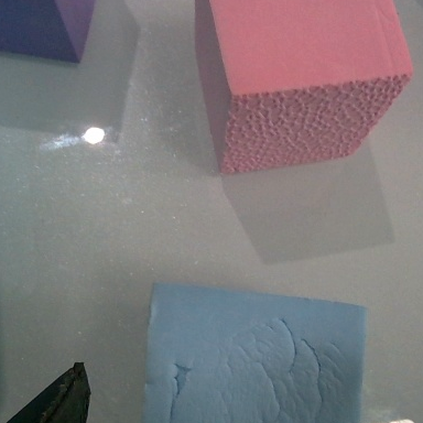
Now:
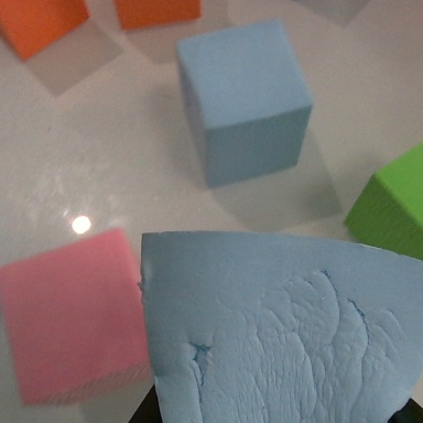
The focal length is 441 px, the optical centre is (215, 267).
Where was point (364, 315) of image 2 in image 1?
moved
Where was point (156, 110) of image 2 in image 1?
out of view
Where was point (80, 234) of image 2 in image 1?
out of view
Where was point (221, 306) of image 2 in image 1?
moved
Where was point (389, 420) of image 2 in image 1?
on the gripper
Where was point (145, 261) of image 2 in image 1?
moved
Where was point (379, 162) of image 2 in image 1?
out of view
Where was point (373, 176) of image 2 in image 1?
out of view
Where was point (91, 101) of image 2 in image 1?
out of view
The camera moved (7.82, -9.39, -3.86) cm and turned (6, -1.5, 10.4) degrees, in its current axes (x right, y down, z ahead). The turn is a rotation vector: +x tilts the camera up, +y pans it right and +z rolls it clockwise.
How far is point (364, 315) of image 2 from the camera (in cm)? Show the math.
In image 1: it moved, so can't triangulate
Estimated depth: about 7.7 cm
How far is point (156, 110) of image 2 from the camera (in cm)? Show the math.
In image 1: out of view, so can't triangulate
Estimated depth: about 29.7 cm
